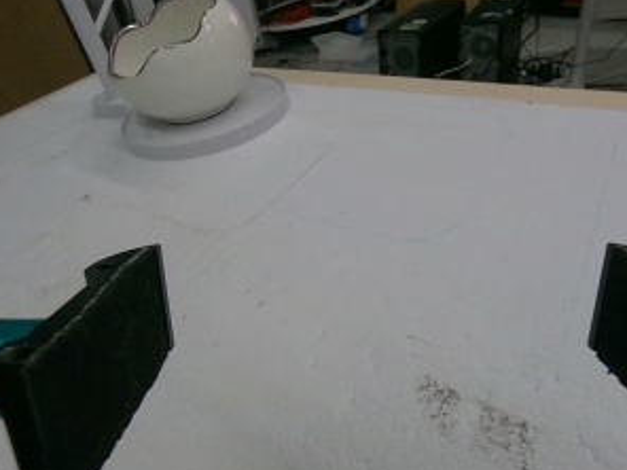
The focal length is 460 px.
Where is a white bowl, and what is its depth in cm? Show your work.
Position in the image: (178, 56)
Opposite edges: (128, 103), (240, 19)
Span in pixels = sqrt((240 - 128)^2 + (103 - 19)^2) = 140 px
True span ≈ 12.4 cm
Depth = focal length * true span / span in pixels = 460 * 12.4 / 140 = 40.7 cm
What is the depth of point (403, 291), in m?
0.244
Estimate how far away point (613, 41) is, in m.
1.740
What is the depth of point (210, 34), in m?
0.382
